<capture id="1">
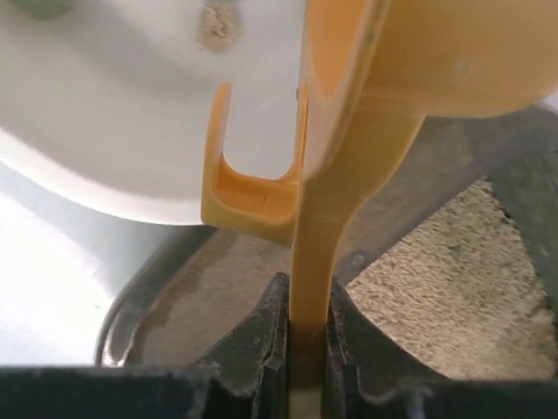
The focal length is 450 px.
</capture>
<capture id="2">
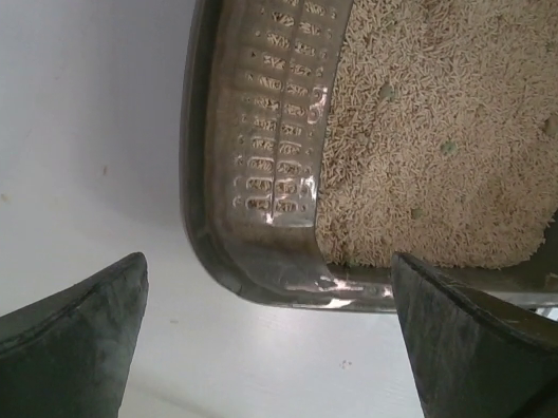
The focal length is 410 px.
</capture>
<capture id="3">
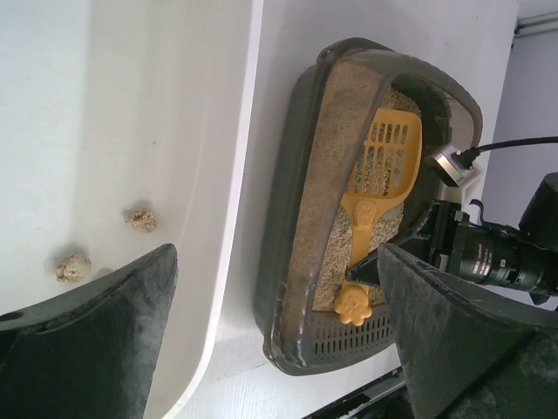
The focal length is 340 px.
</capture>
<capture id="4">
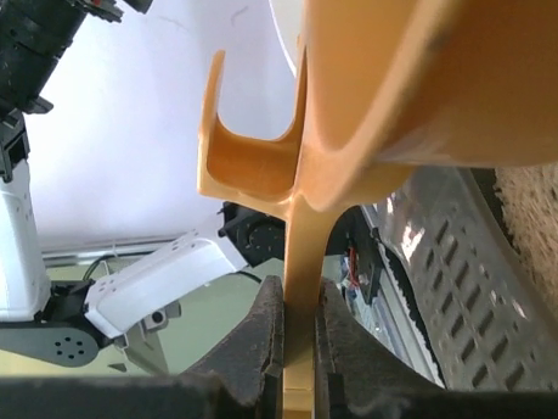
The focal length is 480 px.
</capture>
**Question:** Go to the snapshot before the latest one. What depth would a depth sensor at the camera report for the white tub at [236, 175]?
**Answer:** The estimated depth of the white tub at [236, 175] from the camera is 234 millimeters.

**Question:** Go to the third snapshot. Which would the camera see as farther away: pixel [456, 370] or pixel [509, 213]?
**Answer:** Between pixel [456, 370] and pixel [509, 213], the more distant from the lens is pixel [509, 213].

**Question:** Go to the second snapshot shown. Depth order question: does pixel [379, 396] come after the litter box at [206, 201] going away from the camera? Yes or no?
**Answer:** Yes.

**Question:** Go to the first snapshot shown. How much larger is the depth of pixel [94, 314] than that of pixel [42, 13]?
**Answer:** Measured from the camera, pixel [94, 314] sits behind pixel [42, 13] by 57 millimeters.

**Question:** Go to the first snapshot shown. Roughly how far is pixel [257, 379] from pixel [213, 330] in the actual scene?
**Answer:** The vector from pixel [257, 379] to pixel [213, 330] has a length of 97 millimeters.

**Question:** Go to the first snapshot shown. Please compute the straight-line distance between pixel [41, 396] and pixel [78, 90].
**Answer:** The Euclidean distance from pixel [41, 396] to pixel [78, 90] measures 189 millimeters.

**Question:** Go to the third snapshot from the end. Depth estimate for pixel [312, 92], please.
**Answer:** Looking through the camera, pixel [312, 92] is about 209 millimeters away.

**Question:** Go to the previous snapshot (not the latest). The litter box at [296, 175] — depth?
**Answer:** Seen from the camera, the litter box at [296, 175] lies at a depth of 314 millimeters.

